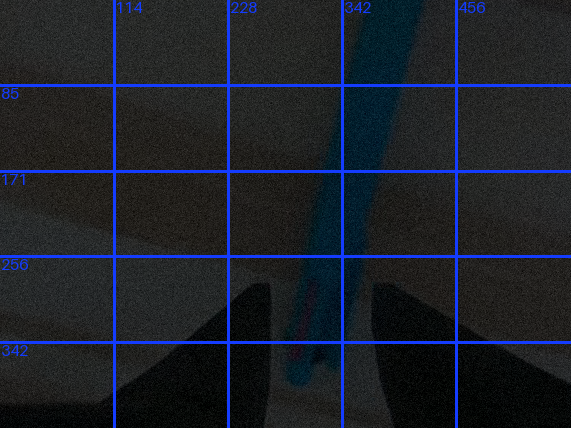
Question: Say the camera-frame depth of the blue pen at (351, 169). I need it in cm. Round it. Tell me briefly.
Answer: Approximately 13 cm.

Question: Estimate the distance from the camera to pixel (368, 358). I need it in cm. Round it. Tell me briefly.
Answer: Depth: 16 cm.

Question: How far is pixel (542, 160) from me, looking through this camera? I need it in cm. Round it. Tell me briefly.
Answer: The camera is 14 cm from pixel (542, 160).

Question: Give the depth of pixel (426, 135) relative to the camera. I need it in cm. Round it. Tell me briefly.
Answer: About 14 cm from the camera.

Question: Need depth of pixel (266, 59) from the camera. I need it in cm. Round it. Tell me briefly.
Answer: It's about 13 cm away.

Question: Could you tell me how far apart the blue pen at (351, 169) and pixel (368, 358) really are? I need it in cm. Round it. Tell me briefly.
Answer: Roughly 7 cm.

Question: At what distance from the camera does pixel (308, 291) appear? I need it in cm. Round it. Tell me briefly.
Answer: Looks like 14 cm.

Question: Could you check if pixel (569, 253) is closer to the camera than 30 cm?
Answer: yep

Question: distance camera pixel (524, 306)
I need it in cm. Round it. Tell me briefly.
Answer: About 15 cm.

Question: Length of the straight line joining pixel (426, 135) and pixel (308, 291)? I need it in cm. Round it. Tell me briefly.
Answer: Estimated: 5 cm.

